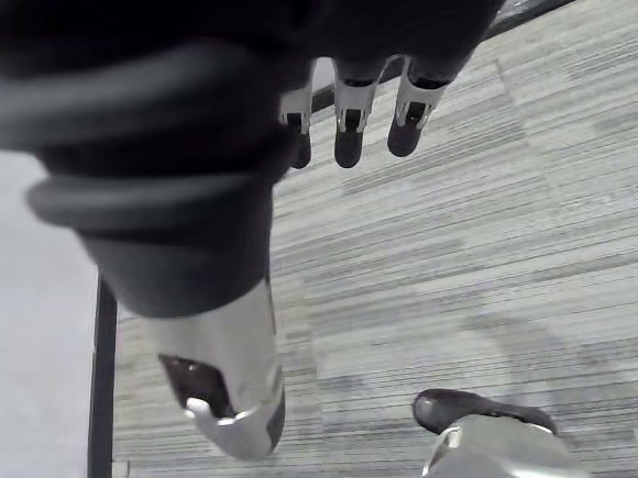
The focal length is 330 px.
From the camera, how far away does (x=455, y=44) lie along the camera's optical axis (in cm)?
6.3

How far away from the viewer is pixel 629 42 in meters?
0.617

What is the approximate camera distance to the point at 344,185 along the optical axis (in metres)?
0.741

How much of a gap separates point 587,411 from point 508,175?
0.396 m

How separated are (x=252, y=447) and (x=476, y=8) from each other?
0.354ft

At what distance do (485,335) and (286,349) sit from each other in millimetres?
373

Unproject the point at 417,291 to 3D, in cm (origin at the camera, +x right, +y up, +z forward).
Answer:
(18.1, -9.7, 61.6)

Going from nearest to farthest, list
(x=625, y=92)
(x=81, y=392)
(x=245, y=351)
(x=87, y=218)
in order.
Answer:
(x=87, y=218) → (x=245, y=351) → (x=625, y=92) → (x=81, y=392)

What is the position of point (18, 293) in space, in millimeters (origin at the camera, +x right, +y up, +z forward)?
(-639, -117, 675)

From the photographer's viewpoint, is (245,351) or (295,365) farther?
(295,365)

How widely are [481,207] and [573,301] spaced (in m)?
0.208

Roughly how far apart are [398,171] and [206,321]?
0.684 metres

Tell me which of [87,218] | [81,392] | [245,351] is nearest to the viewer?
[87,218]

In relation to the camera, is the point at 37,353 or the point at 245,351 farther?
the point at 37,353

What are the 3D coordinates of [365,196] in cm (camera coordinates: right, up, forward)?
(10.0, 9.2, 71.3)

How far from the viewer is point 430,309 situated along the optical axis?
600 millimetres

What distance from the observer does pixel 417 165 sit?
0.690m

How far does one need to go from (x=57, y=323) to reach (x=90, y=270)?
0.155 metres

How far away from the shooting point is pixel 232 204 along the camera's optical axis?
53mm

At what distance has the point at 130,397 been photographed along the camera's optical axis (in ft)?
2.681

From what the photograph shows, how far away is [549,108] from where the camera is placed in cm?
62.9

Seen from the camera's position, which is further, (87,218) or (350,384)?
(350,384)

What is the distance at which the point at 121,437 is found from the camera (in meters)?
0.792
